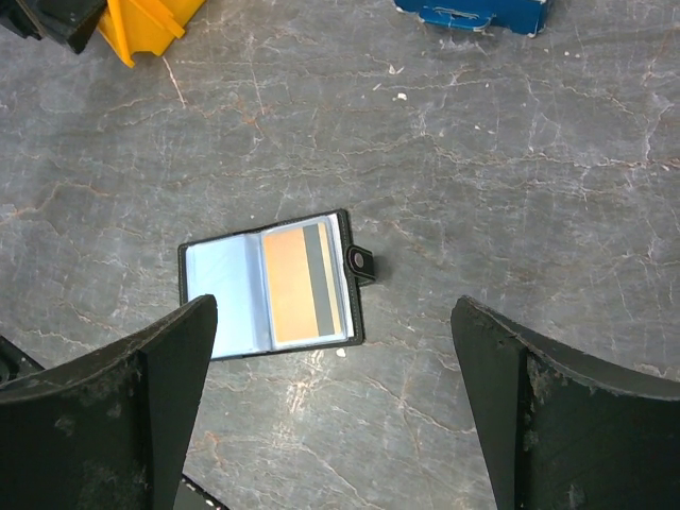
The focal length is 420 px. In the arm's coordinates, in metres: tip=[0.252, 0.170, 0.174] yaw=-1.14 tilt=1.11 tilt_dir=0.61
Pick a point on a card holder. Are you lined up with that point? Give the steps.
Card holder: pixel (284, 281)
Where the gripper would land if lowered vertically: (407, 322)
Offset right in the picture ~ -0.094 m
Offset up in the picture ~ 0.034 m
Picture right, in the arm's axes = (cos(yaw), sin(yaw)) = (cos(-1.14), sin(-1.14)) = (0.418, -0.909)
Picture up, in the arm's axes = (-sin(yaw), cos(yaw)) = (0.909, 0.418)
Move = offset right * picture right + offset up * picture up = -0.094 * (0.418, -0.909) + 0.034 * (0.909, 0.418) = (-0.008, 0.100) m
Target = tip + move = (0.252, 0.170) + (-0.008, 0.100) = (0.244, 0.270) m
Distance to move = sqrt((-0.008)**2 + 0.100**2) = 0.100 m
Lined up (within 0.02 m)? 0.100 >= 0.02, so no
